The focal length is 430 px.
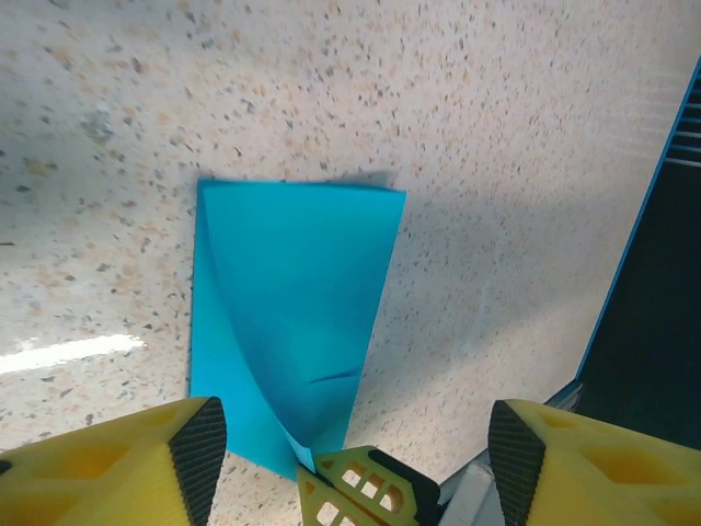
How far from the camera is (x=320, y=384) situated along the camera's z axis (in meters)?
0.215

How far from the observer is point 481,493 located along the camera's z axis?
13.3cm

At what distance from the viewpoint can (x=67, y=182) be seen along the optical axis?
114mm

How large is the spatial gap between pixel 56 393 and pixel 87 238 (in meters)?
0.051

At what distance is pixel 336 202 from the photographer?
0.592 feet

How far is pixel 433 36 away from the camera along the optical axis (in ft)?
0.624

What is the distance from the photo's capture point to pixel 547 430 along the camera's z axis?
2.87 inches

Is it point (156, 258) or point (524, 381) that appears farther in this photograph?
point (524, 381)

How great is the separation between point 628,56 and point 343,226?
33.4cm

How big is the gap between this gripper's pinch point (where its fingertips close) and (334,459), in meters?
0.137

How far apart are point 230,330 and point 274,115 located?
0.270 ft

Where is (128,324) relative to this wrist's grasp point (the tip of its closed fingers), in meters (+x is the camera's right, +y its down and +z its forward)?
(-0.074, -0.014, 0.046)

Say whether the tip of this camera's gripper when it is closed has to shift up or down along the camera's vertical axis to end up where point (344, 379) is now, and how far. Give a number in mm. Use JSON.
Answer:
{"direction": "down", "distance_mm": 28}

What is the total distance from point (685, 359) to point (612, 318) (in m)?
0.105

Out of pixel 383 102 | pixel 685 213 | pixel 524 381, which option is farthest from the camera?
pixel 685 213

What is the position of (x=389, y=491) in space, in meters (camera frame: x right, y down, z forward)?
(0.018, 0.108, 0.200)

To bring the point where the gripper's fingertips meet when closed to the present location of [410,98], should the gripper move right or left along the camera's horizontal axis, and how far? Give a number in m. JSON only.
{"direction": "right", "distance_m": 0.026}

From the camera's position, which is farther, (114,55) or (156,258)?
(156,258)

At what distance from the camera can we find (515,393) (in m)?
0.462

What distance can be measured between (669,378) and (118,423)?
2.506 feet

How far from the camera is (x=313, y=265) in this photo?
7.23 inches

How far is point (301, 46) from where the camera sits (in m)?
0.148

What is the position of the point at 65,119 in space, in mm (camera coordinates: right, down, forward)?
(-74, -37, 109)

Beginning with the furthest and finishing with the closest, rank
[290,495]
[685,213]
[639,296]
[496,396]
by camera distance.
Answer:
[639,296]
[685,213]
[496,396]
[290,495]

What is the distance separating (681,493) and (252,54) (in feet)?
0.485

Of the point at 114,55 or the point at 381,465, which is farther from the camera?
the point at 381,465

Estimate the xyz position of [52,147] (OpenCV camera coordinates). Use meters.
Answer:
(-0.077, -0.030, 0.109)
